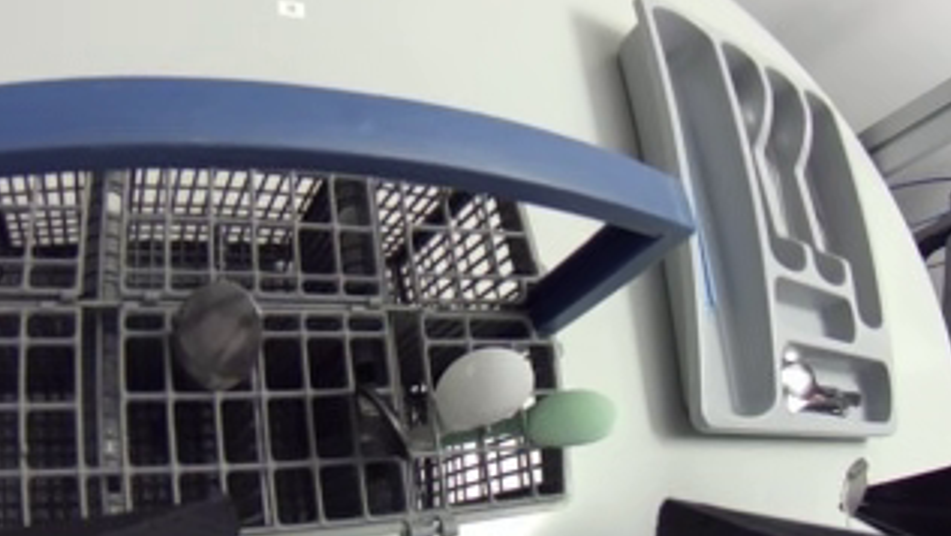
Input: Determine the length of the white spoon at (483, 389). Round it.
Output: I'd put the white spoon at (483, 389) at 3cm.
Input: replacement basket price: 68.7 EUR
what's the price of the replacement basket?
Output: 68.7 EUR
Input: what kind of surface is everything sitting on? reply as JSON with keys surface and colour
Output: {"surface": "smooth tabletop", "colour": "white"}
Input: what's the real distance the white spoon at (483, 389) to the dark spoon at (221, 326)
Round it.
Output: Around 8cm.
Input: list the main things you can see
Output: A cutlery basket with a few utensils in it, a grey cutlery tray with a shiny metal item in it, and dark gripper fingers at the bottom edge.
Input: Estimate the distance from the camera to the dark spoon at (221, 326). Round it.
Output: I'd say 19cm.
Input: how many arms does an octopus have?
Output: Eight arms
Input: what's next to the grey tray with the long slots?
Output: A dishwasher cutlery basket with a blue handle is next to it.
